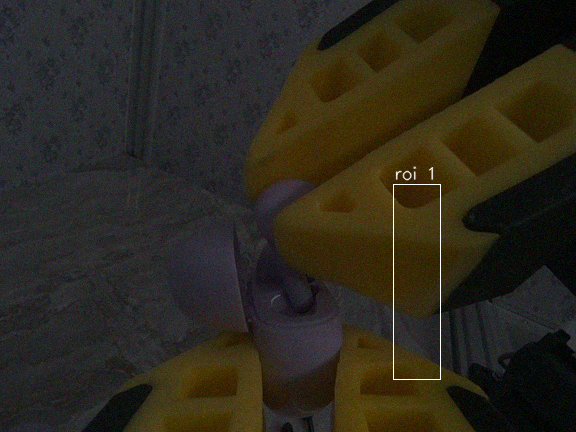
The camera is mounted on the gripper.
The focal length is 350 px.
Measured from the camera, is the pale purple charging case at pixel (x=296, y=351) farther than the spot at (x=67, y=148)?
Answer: no
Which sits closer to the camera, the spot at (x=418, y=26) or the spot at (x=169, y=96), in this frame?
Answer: spot at (x=418, y=26)
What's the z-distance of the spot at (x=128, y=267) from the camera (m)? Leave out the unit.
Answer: 0.474
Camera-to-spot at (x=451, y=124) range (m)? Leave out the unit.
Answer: 0.063
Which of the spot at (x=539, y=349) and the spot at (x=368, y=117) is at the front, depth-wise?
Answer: spot at (x=368, y=117)
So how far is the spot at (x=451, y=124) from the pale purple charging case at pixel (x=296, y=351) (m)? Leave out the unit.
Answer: 0.053
